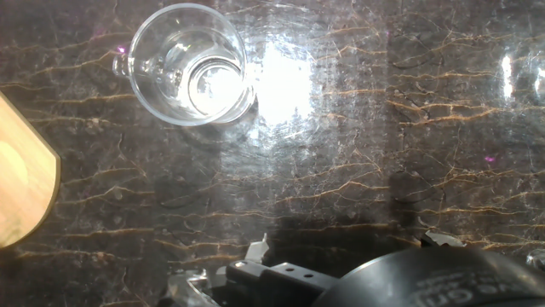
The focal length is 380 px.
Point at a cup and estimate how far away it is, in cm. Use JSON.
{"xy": [182, 64], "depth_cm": 42.0}
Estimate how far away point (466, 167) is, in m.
0.422
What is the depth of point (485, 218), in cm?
42.4
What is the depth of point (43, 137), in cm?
42.5
